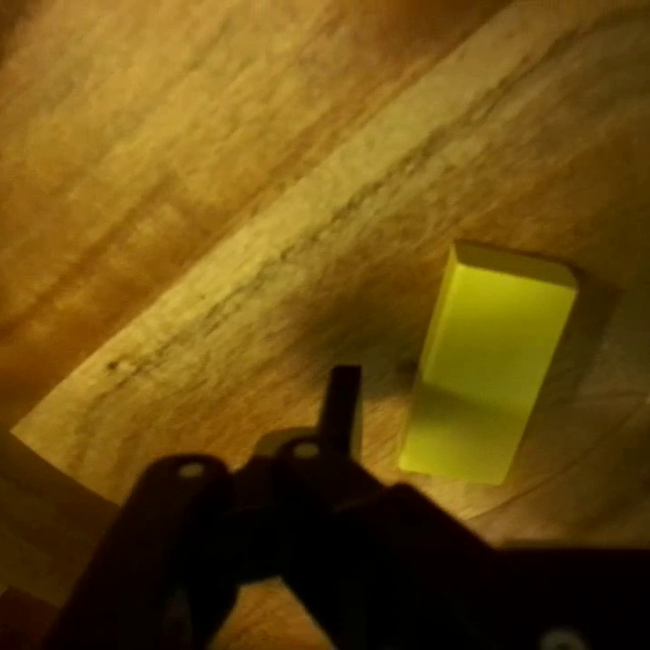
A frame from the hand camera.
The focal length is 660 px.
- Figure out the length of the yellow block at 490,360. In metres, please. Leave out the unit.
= 0.061
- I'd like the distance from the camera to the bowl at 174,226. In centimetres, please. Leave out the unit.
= 15.1
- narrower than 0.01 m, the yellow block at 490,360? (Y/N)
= N
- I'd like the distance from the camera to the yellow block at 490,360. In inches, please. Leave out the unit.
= 6.2
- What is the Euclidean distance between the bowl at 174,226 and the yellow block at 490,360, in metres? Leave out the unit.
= 0.079
